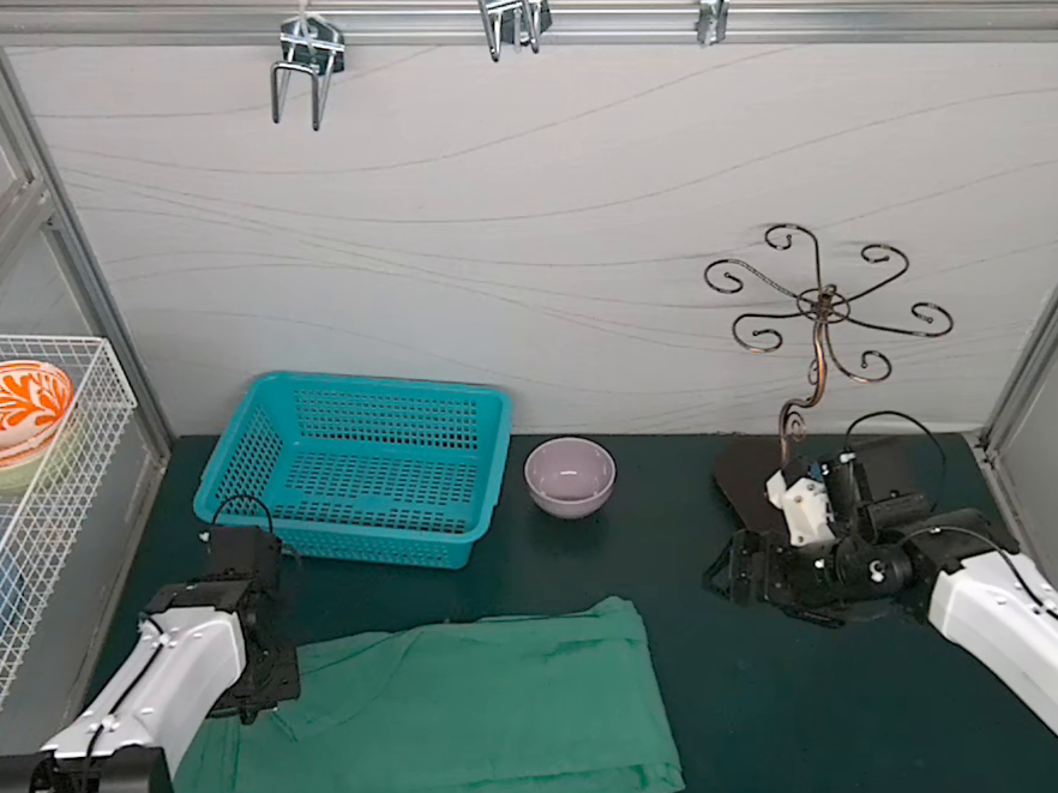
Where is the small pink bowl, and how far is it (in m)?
(569, 476), 1.145 m
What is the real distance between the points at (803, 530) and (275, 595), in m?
0.466
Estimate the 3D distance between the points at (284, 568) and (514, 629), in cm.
30.4
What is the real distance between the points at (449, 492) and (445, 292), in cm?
26.1
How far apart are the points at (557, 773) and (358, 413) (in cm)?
57.0
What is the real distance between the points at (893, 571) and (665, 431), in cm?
64.8
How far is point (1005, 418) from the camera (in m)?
1.215
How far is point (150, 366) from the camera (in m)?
1.155
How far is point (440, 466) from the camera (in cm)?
119.8
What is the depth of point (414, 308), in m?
1.110
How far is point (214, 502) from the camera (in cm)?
105.4
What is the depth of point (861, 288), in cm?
93.9
